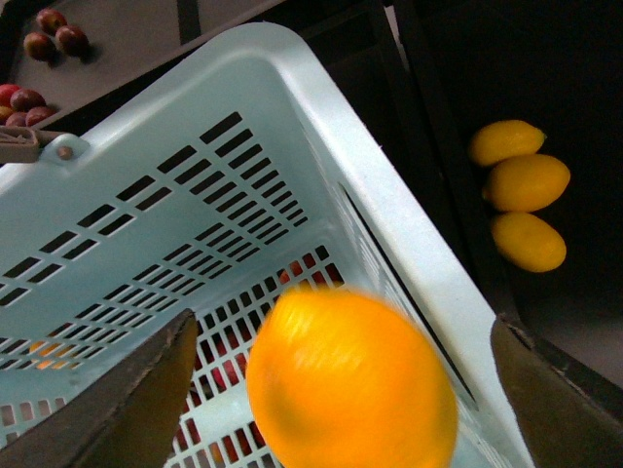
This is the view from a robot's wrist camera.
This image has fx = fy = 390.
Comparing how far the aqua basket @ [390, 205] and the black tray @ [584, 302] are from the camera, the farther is the black tray.
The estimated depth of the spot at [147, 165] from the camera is 20.8 centimeters.
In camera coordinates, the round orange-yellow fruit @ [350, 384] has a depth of 12.8 centimeters.
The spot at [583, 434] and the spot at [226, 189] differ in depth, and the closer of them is the spot at [583, 434].
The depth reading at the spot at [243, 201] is 27.2 centimeters.
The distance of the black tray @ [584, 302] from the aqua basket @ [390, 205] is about 37.7 centimeters.
